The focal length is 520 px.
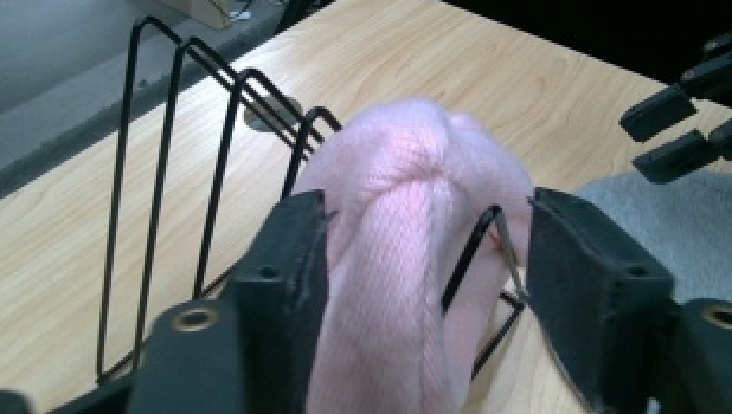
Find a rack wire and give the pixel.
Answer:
(465, 254)

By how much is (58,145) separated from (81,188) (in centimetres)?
104.2

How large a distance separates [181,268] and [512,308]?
210mm

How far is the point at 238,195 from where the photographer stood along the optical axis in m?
0.38

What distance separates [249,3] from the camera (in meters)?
1.70

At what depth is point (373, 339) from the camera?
0.366 feet

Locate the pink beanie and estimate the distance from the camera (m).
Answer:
(408, 261), 0.111 m

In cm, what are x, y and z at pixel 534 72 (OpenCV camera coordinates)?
(15.6, -12.5, 47.0)

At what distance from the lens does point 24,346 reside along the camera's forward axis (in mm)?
300

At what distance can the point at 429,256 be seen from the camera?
11.3cm

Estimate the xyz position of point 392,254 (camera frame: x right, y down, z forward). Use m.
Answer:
(0.006, 0.010, 0.112)

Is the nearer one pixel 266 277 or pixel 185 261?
pixel 266 277

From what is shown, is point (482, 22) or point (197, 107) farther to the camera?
point (482, 22)

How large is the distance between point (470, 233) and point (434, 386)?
0.04m

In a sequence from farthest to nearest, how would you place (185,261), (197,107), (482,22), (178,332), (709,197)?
(482,22) > (197,107) > (709,197) > (185,261) > (178,332)

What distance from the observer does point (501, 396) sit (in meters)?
0.28

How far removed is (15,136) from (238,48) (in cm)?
63.2

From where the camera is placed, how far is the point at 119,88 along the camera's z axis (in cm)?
140.7

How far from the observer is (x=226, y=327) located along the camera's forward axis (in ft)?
0.22
